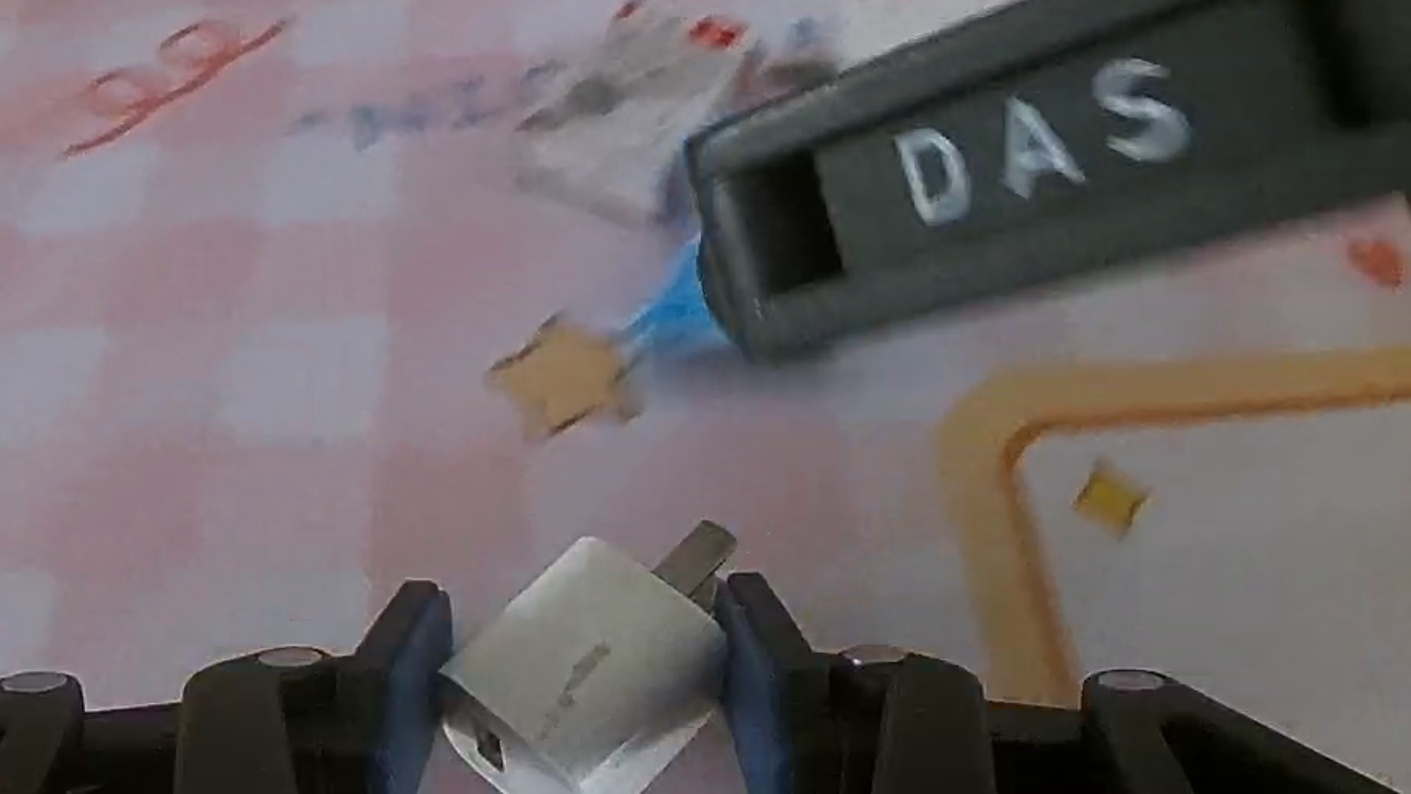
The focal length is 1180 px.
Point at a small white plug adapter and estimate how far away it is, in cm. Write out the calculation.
Position in the image: (585, 692)
Edges: (529, 585), (691, 739)
Size in pixels = sqrt((691 - 529)**2 + (739 - 585)**2) = 224 px
Physical size ~ 2.5 cm
Distance = focal length * physical size / size in pixels = 1180 * 2.5 / 224 = 13.2 cm
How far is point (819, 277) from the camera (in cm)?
8.7
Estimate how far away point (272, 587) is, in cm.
17.7
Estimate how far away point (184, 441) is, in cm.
19.4
